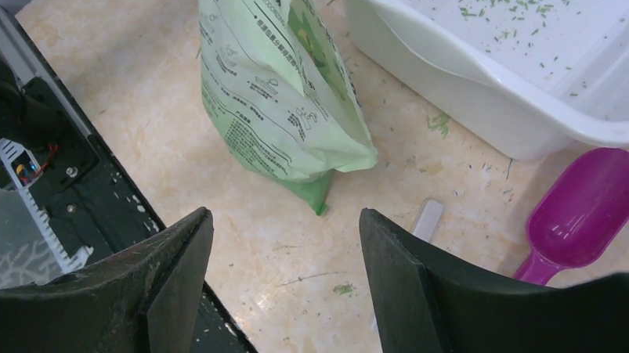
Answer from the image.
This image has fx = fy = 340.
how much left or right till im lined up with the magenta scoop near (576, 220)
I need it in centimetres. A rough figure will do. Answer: 26 right
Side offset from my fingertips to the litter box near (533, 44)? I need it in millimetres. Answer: 279 right
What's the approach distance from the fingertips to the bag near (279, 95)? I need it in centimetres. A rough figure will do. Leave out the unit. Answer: 17
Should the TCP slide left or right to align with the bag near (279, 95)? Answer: left
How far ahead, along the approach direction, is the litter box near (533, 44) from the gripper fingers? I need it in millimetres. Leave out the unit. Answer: 280
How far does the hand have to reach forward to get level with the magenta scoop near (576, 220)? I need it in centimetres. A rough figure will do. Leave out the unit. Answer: 8
